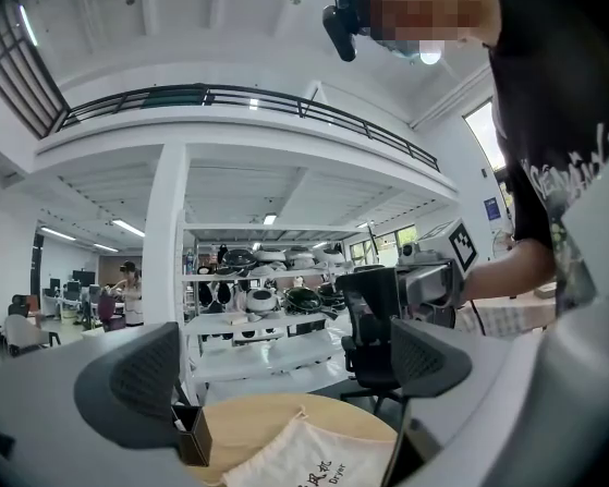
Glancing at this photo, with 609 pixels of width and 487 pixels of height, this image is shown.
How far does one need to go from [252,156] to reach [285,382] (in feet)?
8.20

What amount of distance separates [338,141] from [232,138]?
1.22m

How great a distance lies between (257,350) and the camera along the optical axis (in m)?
1.56

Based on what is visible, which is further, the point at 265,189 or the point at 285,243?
the point at 265,189

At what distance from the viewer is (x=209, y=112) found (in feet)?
3.91

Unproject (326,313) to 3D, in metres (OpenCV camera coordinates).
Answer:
(0.208, 0.647, 1.464)

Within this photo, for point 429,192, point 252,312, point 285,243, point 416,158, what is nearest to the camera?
point 252,312

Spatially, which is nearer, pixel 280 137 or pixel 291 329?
pixel 280 137

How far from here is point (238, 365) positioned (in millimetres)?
1223

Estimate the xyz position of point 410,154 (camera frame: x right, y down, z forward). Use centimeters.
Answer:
(226.7, -187.8, 295.6)

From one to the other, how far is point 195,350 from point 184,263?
3.663ft

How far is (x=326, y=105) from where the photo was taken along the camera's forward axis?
7.215 ft

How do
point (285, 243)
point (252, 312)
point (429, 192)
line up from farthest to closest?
point (429, 192), point (285, 243), point (252, 312)

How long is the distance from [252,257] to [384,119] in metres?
4.33

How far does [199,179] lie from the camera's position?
2051 mm

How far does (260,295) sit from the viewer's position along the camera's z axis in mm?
1512

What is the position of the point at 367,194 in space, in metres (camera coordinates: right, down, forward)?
(1.300, -0.998, 3.215)

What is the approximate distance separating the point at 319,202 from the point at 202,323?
292.9 centimetres

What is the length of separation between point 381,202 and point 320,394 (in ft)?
10.95

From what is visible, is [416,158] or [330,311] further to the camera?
[416,158]

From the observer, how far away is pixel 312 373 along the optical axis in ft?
5.55

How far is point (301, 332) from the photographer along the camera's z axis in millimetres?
2072

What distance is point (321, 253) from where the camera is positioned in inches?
68.48
